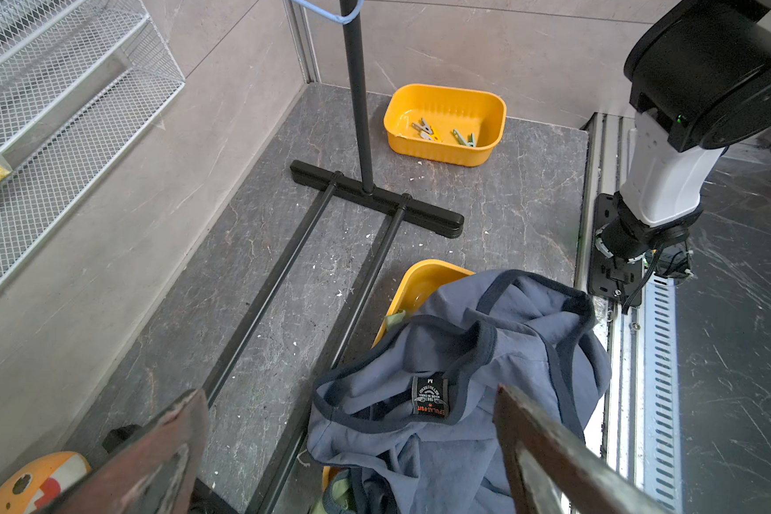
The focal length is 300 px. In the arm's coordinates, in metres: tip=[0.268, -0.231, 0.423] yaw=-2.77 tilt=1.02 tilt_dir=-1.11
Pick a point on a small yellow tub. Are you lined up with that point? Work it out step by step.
Small yellow tub: at (430, 272)
Going straight down, the gripper lands at: (386, 423)
Error right in the picture ~ 0.084 m
Error up in the picture ~ 0.205 m
Picture right, in the arm's axes = (cos(yaw), sin(yaw)) = (cos(-2.77), sin(-2.77)) = (-0.932, -0.363)
Picture up, in the arm's axes = (-sin(yaw), cos(yaw)) = (0.363, -0.932)
Move = error right * picture right + error up * picture up = 0.084 * (-0.932, -0.363) + 0.205 * (0.363, -0.932) = (-0.004, -0.222) m
Target = tip + move = (0.268, -0.231) + (-0.004, -0.222) = (0.264, -0.453) m
Length of the move = sqrt((-0.004)**2 + (-0.222)**2) = 0.222 m
Lined up (within 0.02 m)? 0.222 >= 0.02, so no
